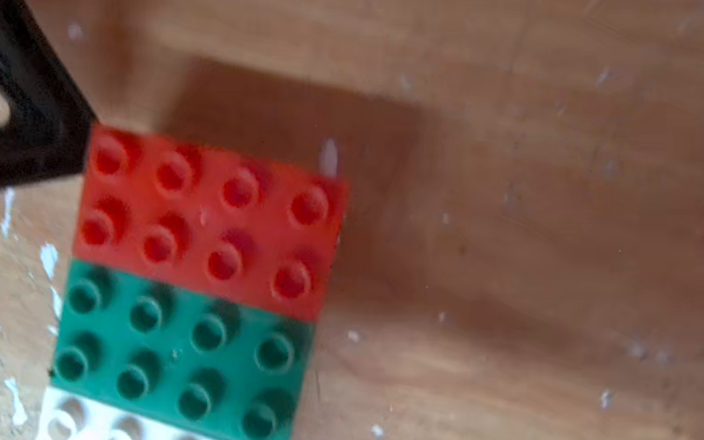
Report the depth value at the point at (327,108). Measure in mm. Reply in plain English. Around 177 millimetres.
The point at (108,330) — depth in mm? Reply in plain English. About 134 millimetres.
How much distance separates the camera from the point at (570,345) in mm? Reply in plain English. 176 millimetres from the camera.
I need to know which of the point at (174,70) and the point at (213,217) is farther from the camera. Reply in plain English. My answer is the point at (174,70).
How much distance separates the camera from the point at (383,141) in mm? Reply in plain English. It's about 177 millimetres away.
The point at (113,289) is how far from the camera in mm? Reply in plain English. Roughly 134 millimetres from the viewpoint.
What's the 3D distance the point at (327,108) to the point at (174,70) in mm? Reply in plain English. My estimate is 47 millimetres.
